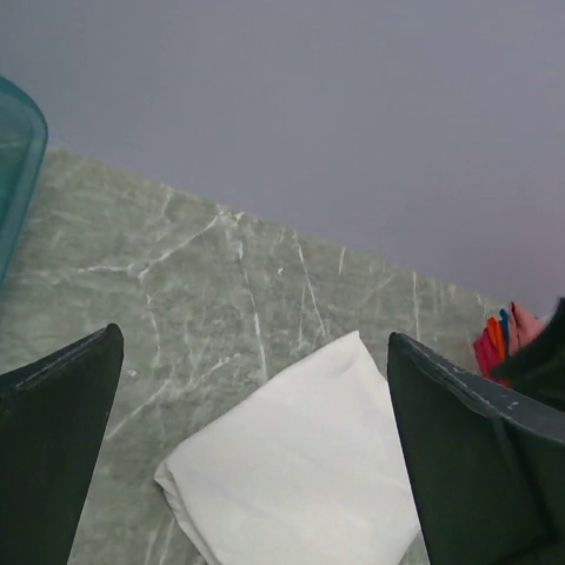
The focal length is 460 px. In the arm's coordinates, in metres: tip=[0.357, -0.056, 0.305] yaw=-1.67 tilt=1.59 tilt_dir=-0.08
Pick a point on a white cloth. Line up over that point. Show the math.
White cloth: at (294, 479)
Spot straight below the gripper: (72, 530)
Error right in the image ≈ 0.182 m
Error up in the image ≈ 0.062 m
Image right, in the arm's axes = (cos(yaw), sin(yaw)) = (cos(-1.67), sin(-1.67)) = (-0.099, -0.995)
Image up, in the arm's axes = (-sin(yaw), cos(yaw)) = (0.995, -0.099)
Move = error right * image right + error up * image up = 0.182 * (-0.099, -0.995) + 0.062 * (0.995, -0.099) = (0.044, -0.187) m
Target = tip + move = (0.357, -0.056) + (0.044, -0.187) = (0.401, -0.243) m
Distance to move = sqrt(0.044^2 + (-0.187)^2) = 0.192 m
Lined up before moving (within 0.02 m)? 0.192 >= 0.02, so no
